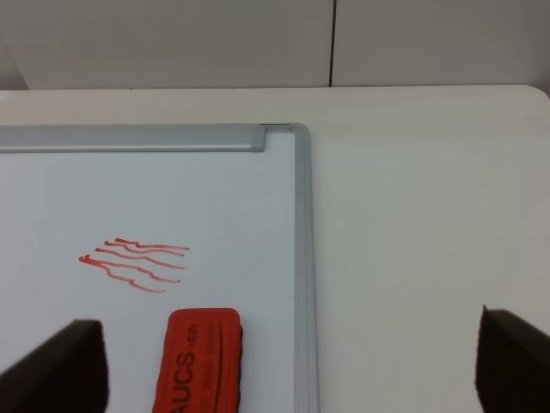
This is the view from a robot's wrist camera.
From the eraser at (197, 361) to pixel (51, 38) it is 478 millimeters.
The camera sees the eraser at (197, 361) at a depth of 367 millimeters.
Pixel (302, 186) has a depth from the camera of 535 millimeters.
Judging by eye, pixel (495, 199) is 518 millimeters from the camera.
Straight-line distance, pixel (478, 169) to pixel (495, 199): 46 millimeters.
The distance from the camera to pixel (496, 21) comes out to 620 millimeters.
